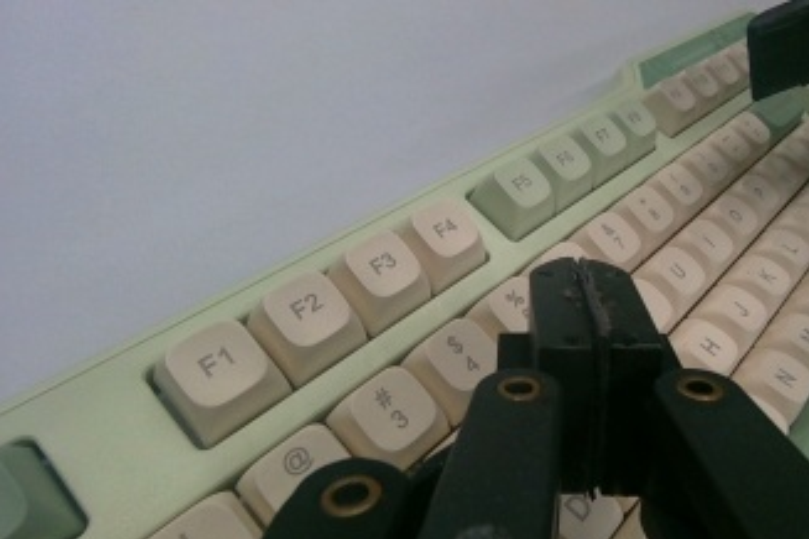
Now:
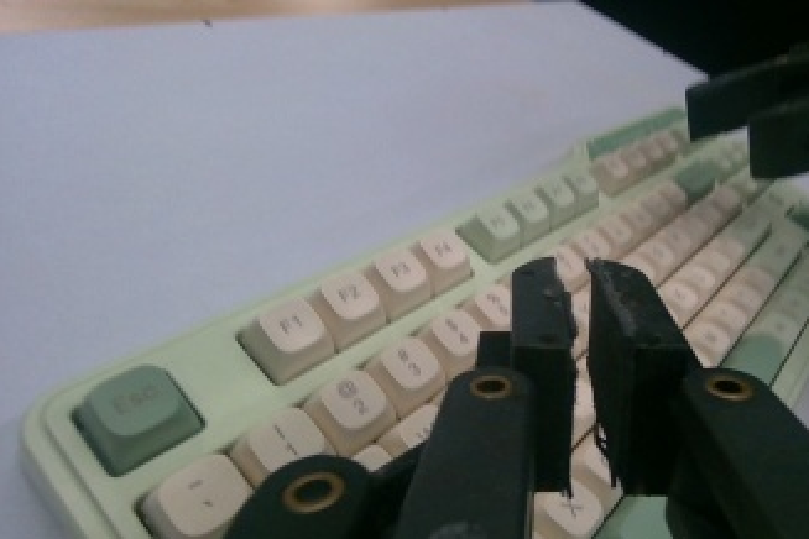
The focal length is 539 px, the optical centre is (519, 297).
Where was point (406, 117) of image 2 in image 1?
[412, 35]
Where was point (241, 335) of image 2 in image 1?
[151, 372]
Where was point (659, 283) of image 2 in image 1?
[735, 259]
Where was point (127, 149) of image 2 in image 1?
[51, 89]
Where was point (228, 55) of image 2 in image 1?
out of view
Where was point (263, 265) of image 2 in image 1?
[221, 243]
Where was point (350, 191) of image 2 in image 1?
[337, 136]
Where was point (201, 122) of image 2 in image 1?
[151, 50]
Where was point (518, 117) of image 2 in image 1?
[550, 30]
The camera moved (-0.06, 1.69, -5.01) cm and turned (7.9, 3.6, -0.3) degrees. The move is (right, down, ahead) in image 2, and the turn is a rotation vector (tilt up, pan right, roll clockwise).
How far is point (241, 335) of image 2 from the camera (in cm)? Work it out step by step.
Match in image 1: (151, 372)
Lens distortion: small
Without the rotation = (151, 372) rotated by (-7.9, -3.6, 0.3) degrees = (86, 453)
Shift in x = 86 - 241 = -155 px
Pixels from centre = 86 - 519 = -433 px
Depth = (focal length * move right - pixels from centre * move ahead) / shift = (539 * (-0.06) - (-433) * (-5.01)) / (-155) = (-32.34 - 2169.33) / (-155) = -2201.67 / (-155) = 14.2 cm
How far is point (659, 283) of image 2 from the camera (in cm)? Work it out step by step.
Match in image 1: (735, 259)
Lens distortion: small
Without the rotation = (735, 259) rotated by (-7.9, -3.6, 0.3) degrees = (697, 334)
Shift in y = 334 - 283 = 51 px
Pixels from centre = 334 - 297 = 37 px
Depth = (focal length * move down - pixels from centre * move ahead) / shift = (539 * 1.69 - 37 * (-5.01)) / 51 = (910.91 - (-185.37)) / 51 = 1096.28 / 51 = 21.5 cm
